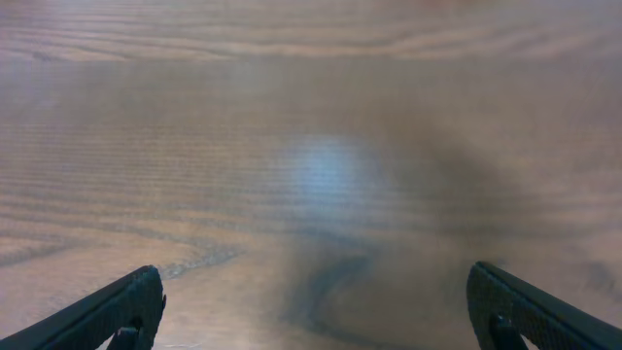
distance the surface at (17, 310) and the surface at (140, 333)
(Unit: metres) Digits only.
0.165
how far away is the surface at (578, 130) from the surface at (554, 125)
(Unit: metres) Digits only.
0.016
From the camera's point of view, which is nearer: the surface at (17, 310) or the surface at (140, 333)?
surface at (140, 333)
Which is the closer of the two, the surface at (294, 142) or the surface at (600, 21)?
surface at (294, 142)
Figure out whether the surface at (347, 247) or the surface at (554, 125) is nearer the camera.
surface at (347, 247)
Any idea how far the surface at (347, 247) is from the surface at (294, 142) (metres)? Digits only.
0.088
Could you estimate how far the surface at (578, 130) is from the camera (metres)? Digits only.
0.232
